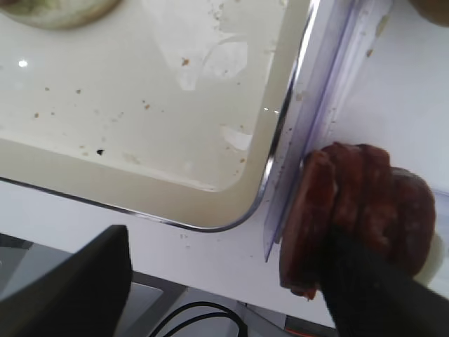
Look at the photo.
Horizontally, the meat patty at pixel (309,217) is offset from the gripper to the right.
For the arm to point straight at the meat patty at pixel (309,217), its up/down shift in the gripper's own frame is 0.5 in up.
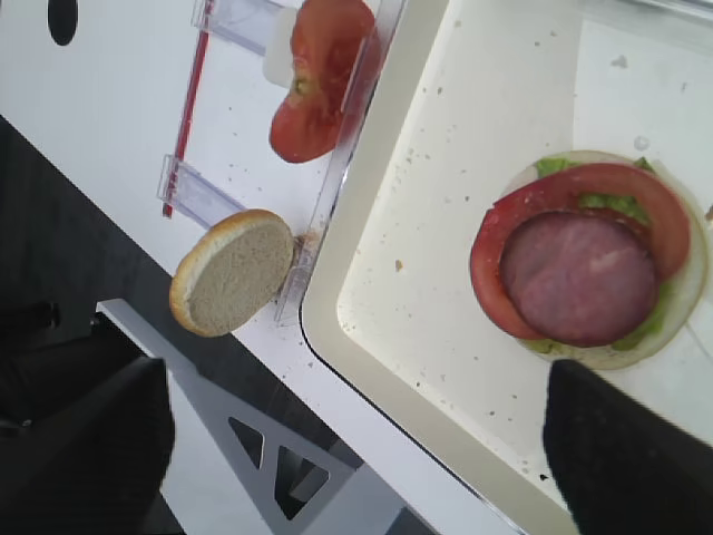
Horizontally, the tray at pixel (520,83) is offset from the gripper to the right.
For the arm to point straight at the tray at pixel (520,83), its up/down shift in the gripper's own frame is 2.1 in up.
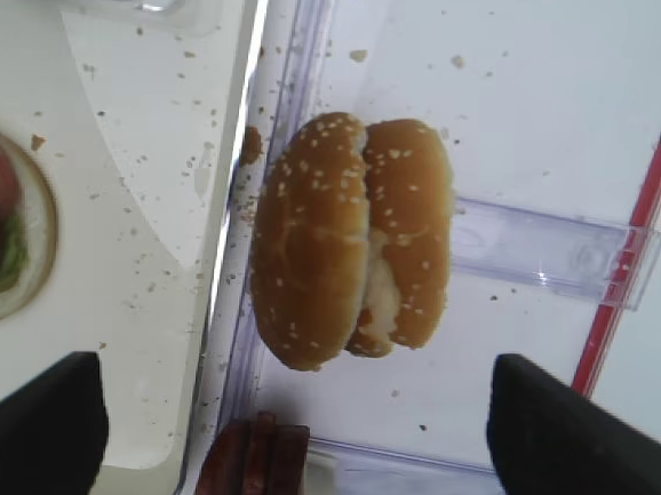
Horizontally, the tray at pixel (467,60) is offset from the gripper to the right.
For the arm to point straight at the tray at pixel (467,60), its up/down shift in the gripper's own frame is 2.3 in up.
